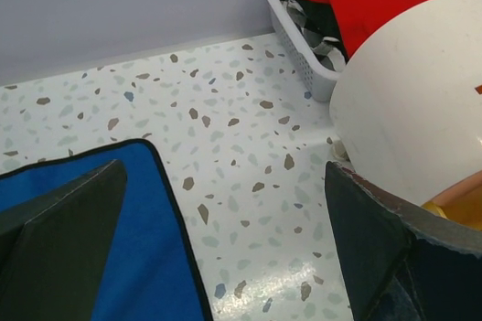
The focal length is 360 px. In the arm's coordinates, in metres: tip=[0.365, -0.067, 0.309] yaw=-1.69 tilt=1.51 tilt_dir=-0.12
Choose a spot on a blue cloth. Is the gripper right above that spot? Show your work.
Blue cloth: at (149, 287)
Going straight down, the gripper lands at: (215, 303)
Offset right in the picture ≈ -0.072 m
Offset up in the picture ≈ 0.013 m
Picture right, in the arm's axes = (cos(yaw), sin(yaw)) = (cos(-1.69), sin(-1.69)) = (-0.119, -0.993)
Picture up, in the arm's axes = (-sin(yaw), cos(yaw)) = (0.993, -0.119)
Move = offset right · picture right + offset up · picture up = -0.072 · (-0.119, -0.993) + 0.013 · (0.993, -0.119) = (0.021, 0.070) m
Goal = tip + move = (0.365, -0.067) + (0.021, 0.070) = (0.386, 0.003) m
Length of the move = √(0.021² + 0.070²) = 0.073 m
Lined up (within 0.02 m)? 0.073 ≥ 0.02, so no
